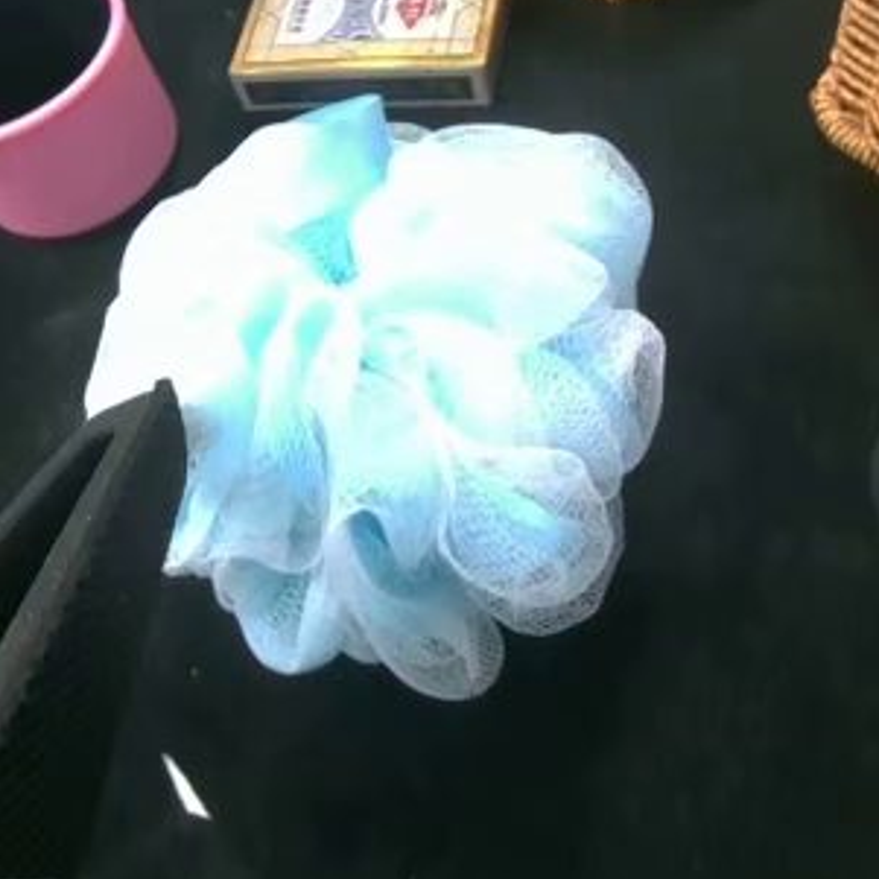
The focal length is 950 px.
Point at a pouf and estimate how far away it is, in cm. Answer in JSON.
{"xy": [392, 346], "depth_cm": 18.6}
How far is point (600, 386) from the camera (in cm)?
20.0
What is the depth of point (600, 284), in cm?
20.2
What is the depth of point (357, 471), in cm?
17.6
